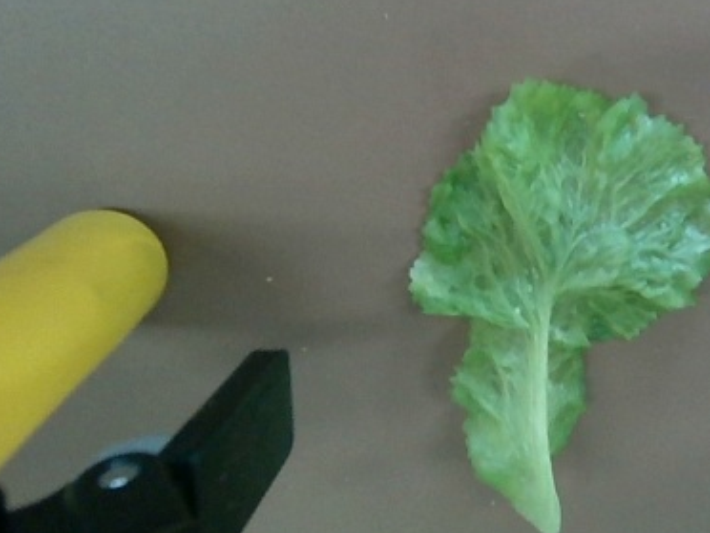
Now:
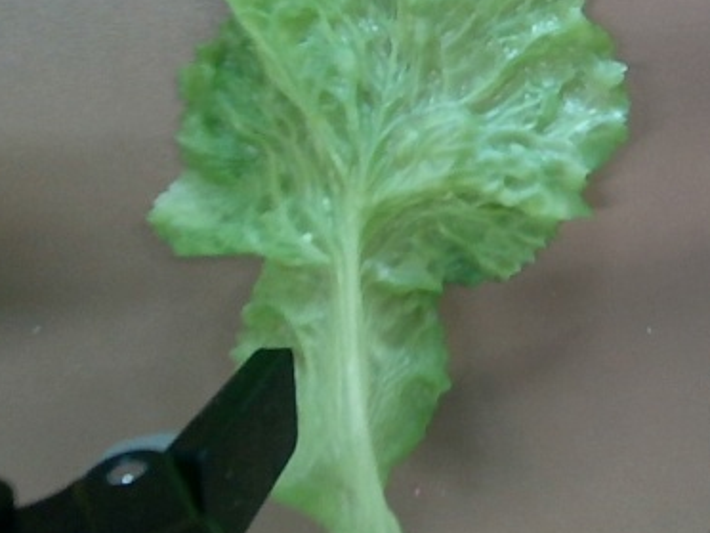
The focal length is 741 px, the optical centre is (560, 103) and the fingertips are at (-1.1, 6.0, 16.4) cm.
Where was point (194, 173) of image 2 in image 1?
[429, 254]
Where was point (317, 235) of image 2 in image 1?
[523, 309]
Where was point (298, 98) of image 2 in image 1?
[523, 221]
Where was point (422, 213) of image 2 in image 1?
[586, 296]
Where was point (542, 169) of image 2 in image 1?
[672, 275]
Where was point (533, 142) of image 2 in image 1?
[666, 256]
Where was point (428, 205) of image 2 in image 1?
[591, 291]
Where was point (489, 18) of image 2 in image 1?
[644, 171]
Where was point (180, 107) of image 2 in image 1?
[424, 210]
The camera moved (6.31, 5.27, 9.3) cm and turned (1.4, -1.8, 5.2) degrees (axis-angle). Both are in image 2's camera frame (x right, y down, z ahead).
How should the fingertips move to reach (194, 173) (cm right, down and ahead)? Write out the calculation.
Same point in image 1: (429, 254)
Lens distortion: small
Without the rotation = (429, 254) rotated by (-1.4, 1.8, -5.2) degrees = (467, 282)
Shift in x = 467 - 194 = 273 px
Pixels from centre = 467 - 560 = -93 px
Depth = (focal length * move right - pixels from centre * move ahead) / shift = (741 * 6.31 - (-93) * 9.3) / 273 = (4675.71 - (-864.9)) / 273 = 5540.61 / 273 = 20.3 cm
Right of the camera = (x - centre x) * depth / focal length = (194 - 560) * 20.3 / 741 = -10.0 cm
Down from the camera = (y - centre y) * depth / focal length = (173 - 103) * 20.3 / 741 = 1.9 cm
From the fingertips = (right, down, depth) - fingertips = (-10.0, 1.9, 20.3) - (-1.1, 6.0, 16.4) = (-8.9, -4.1, 3.9) cm
Would the fingertips close on that exact spot? no
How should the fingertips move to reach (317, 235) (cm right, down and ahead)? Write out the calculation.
Same point in image 1: (523, 309)
Lens distortion: small
Without the rotation = (523, 309) rotated by (-1.4, 1.8, -5.2) degrees = (566, 330)
Shift in x = 566 - 317 = 249 px
Pixels from centre = 566 - 560 = 6 px
Depth = (focal length * move right - pixels from centre * move ahead) / shift = (741 * 6.31 - 6 * 9.3) / 249 = (4675.71 - 55.8) / 249 = 4619.91 / 249 = 18.6 cm
Right of the camera = (x - centre x) * depth / focal length = (317 - 560) * 18.6 / 741 = -6.1 cm
Down from the camera = (y - centre y) * depth / focal length = (235 - 103) * 18.6 / 741 = 3.3 cm
From the fingertips = (right, down, depth) - fingertips = (-6.1, 3.3, 18.6) - (-1.1, 6.0, 16.4) = (-5.0, -2.7, 2.2) cm
Would the fingertips close on that exact spot? no
